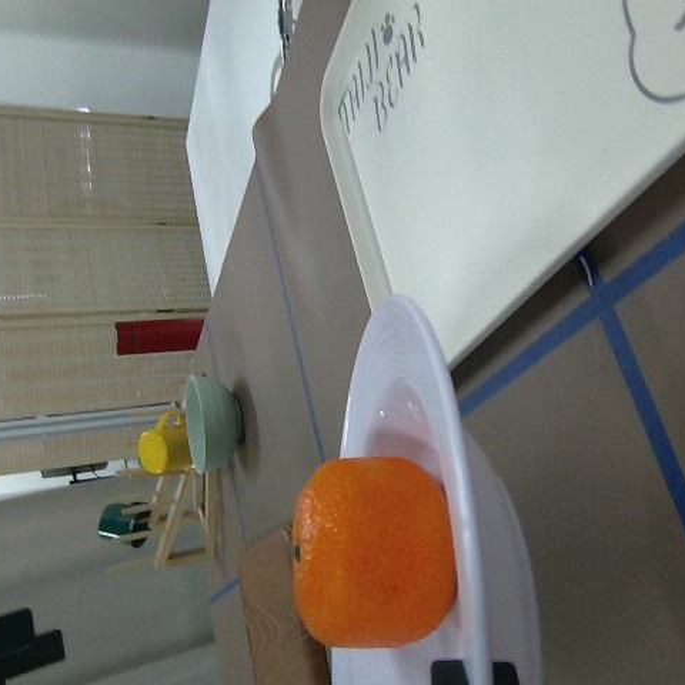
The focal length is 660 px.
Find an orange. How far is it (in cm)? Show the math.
Location: (374, 552)
Edge pixels: (374, 457), (374, 645)
Span in pixels = 645 - 457 = 188 px
Actual span ≈ 5.4 cm
Distance from the camera = focal length * actual span / span in pixels = 660 * 5.4 / 188 = 19.0 cm
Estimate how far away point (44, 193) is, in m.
2.009
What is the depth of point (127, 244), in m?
2.061
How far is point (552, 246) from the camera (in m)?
0.308
